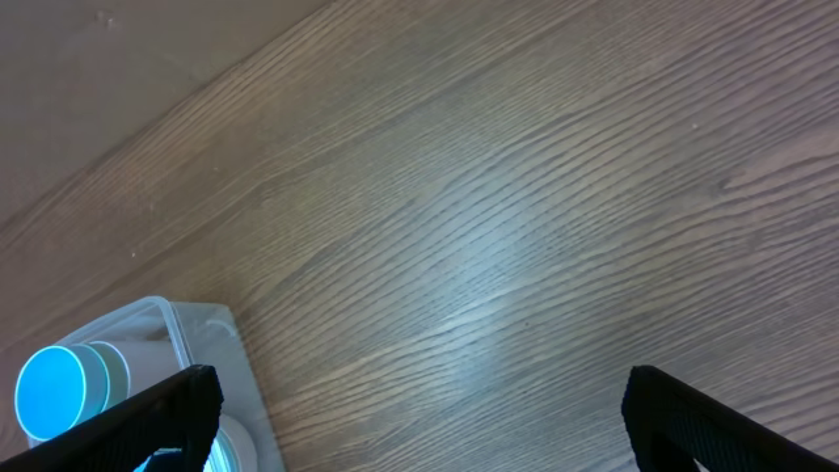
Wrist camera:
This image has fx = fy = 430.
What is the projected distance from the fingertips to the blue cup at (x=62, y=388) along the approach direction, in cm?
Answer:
19.9cm
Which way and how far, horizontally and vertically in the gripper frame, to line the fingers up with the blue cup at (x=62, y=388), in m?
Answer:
0.304m to the left, 0.199m down
